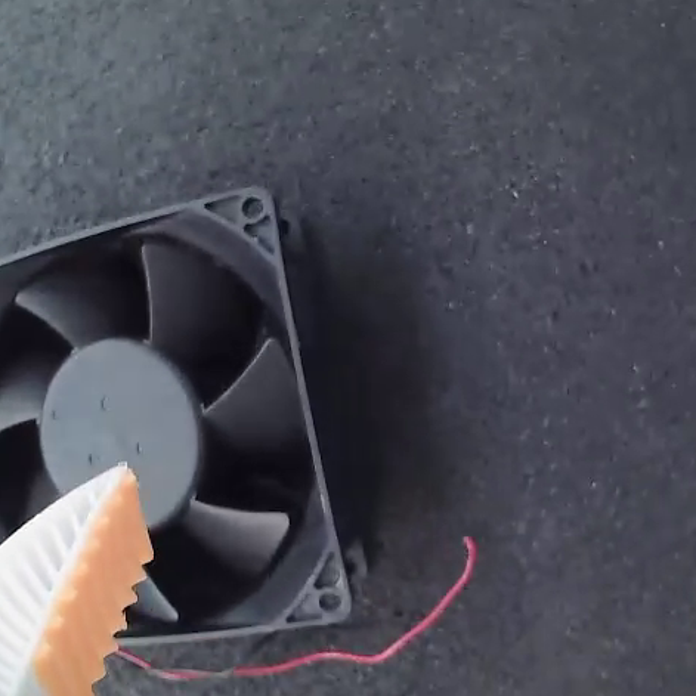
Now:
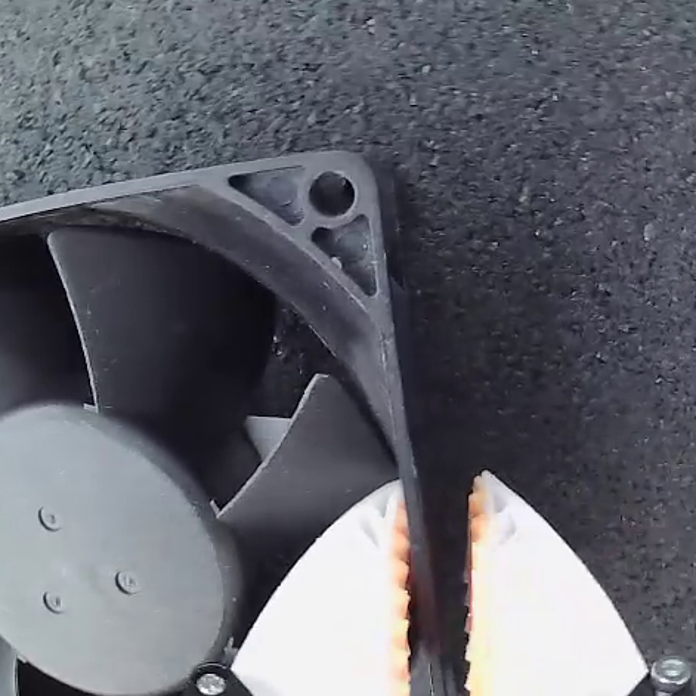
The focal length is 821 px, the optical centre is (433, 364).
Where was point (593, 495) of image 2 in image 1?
[463, 396]
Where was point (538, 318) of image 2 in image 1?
[410, 290]
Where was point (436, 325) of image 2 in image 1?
[351, 303]
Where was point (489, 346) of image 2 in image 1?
[384, 311]
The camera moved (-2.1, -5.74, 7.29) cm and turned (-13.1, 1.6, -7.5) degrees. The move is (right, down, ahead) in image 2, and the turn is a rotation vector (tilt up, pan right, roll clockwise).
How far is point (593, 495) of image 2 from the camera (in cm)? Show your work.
Match in image 1: (463, 396)
Lens distortion: small
Corrected for the turn = (463, 396) rotated by (13.1, -1.6, 7.5) degrees = (448, 209)
Shift in y = 209 - 495 = -286 px
Pixels from centre = 209 - 364 = -155 px
Depth = (focal length * move down - pixels from centre * move ahead) / shift = (821 * (-5.74) - (-155) * 7.29) / (-286) = (-4712.54 - (-1129.95)) / (-286) = -3582.59 / (-286) = 12.5 cm
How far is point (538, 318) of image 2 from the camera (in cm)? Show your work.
Match in image 1: (410, 290)
Lens distortion: small
Corrected for the turn = (410, 290) rotated by (13.1, -1.6, 7.5) degrees = (408, 90)
Shift in y = 90 - 318 = -228 px
Pixels from centre = 90 - 364 = -274 px
Depth = (focal length * move down - pixels from centre * move ahead) / shift = (821 * (-5.74) - (-274) * 7.29) / (-228) = (-4712.54 - (-1997.46)) / (-228) = -2715.08 / (-228) = 11.9 cm
